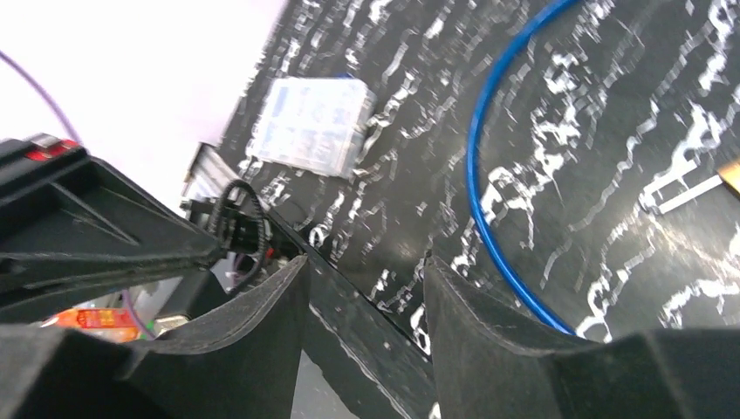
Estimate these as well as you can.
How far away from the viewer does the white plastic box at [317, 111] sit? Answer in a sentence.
From the viewpoint of this photo, the white plastic box at [317, 111] is 54.8 cm away.

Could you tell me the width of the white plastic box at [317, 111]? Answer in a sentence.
To fit around the white plastic box at [317, 111], the fingers should spread 13.5 cm.

